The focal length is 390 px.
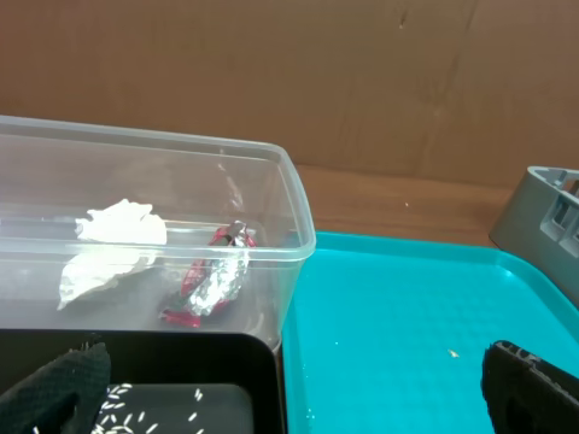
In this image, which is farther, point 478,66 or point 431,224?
point 478,66

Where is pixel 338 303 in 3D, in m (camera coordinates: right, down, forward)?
(0.045, 0.079, 0.358)

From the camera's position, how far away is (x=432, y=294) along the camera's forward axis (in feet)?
1.282

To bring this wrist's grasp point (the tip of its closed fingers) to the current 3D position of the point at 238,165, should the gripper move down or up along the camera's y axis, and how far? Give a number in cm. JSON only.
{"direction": "up", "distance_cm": 8.4}

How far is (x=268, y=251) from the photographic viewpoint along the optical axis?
9.26 inches

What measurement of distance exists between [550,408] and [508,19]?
623mm

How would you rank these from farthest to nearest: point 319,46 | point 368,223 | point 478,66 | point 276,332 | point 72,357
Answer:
point 478,66 → point 319,46 → point 368,223 → point 276,332 → point 72,357

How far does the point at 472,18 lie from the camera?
53.6 centimetres

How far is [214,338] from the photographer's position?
25.2 centimetres

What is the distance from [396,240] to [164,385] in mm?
284

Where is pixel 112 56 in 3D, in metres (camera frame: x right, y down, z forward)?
(-0.233, -0.213, 0.520)

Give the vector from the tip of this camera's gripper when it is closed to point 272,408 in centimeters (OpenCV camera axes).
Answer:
(-1.2, 8.7, 15.2)

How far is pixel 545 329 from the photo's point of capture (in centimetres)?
37.2

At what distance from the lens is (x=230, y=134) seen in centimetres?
59.1

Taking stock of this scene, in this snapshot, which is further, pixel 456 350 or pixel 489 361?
pixel 456 350

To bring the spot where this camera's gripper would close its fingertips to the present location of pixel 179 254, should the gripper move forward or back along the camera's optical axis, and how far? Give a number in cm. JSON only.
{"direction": "forward", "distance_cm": 13.3}

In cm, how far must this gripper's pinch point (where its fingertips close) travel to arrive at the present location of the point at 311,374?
21.0

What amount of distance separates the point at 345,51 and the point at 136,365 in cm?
47.1

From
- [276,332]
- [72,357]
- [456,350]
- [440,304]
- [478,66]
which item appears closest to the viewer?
[72,357]

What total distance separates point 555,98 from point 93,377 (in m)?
0.739

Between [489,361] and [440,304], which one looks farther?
[440,304]

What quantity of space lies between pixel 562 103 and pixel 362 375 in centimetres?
58.8

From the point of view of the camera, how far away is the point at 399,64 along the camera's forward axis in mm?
560

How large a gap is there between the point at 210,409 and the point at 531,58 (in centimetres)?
63.6

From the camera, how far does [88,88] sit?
1.767 ft

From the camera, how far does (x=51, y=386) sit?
0.243 ft

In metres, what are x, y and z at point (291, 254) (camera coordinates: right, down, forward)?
(0.001, 0.023, 0.239)
